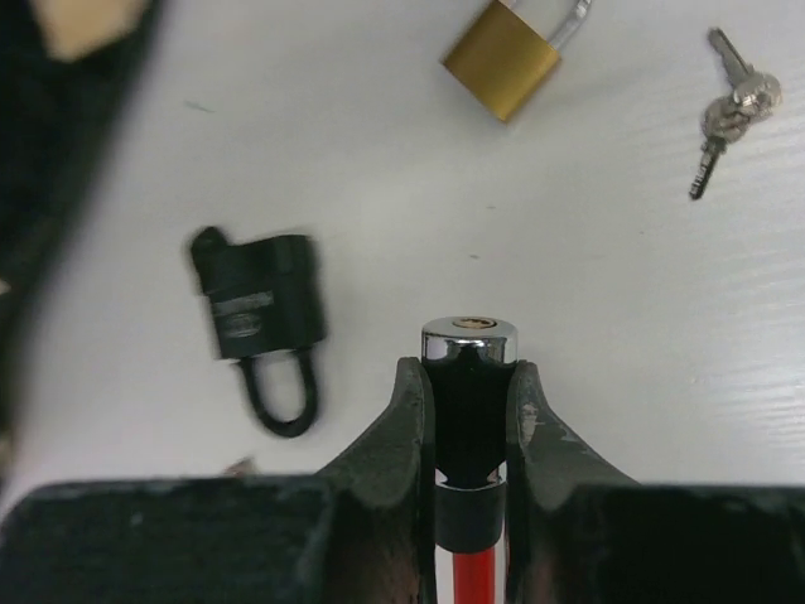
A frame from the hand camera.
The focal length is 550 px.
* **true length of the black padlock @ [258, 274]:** 8.7 centimetres
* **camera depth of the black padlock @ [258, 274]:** 23.2 centimetres
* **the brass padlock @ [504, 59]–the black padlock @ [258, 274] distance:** 13.4 centimetres
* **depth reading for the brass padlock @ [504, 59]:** 20.2 centimetres
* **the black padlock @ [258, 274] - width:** 5.0 centimetres
